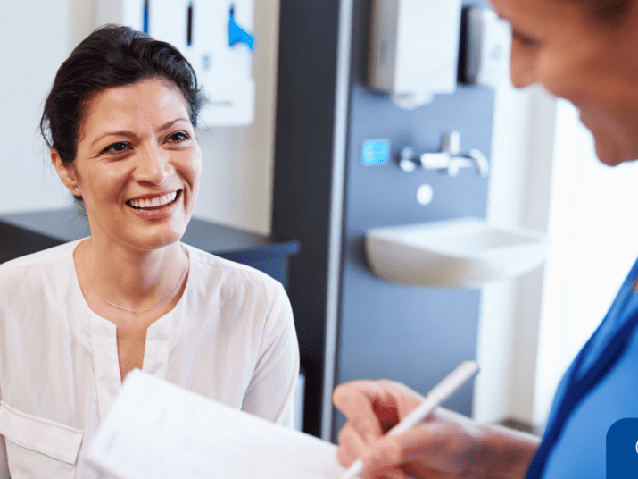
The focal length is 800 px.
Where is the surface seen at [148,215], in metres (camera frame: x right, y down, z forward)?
(-0.28, -0.04, 1.30)

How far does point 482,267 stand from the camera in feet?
7.70

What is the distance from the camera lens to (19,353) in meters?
1.27

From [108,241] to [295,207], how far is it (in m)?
1.22

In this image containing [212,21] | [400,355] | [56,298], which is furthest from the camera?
[400,355]

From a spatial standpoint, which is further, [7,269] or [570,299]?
[570,299]

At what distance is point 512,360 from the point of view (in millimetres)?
3226

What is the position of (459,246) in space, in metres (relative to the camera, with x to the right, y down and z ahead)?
(0.48, 0.02, 2.72)

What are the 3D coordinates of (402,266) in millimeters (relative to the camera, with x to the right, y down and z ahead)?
(258, 84, 2454)

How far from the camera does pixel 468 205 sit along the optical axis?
9.38ft

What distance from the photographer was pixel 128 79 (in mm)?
1272

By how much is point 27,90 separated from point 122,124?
91 centimetres

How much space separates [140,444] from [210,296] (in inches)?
25.1

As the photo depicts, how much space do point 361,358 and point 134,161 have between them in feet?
4.82

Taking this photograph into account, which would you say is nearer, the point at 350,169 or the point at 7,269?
the point at 7,269

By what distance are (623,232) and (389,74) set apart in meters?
1.03

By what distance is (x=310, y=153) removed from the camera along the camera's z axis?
247 cm

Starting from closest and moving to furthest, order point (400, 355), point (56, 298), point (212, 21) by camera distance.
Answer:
point (56, 298), point (212, 21), point (400, 355)

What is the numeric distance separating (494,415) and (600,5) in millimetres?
2974

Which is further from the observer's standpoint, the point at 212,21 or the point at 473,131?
the point at 473,131

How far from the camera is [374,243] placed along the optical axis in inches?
98.5

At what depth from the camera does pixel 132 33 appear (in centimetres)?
131

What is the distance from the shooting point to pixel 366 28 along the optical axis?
2.42 metres
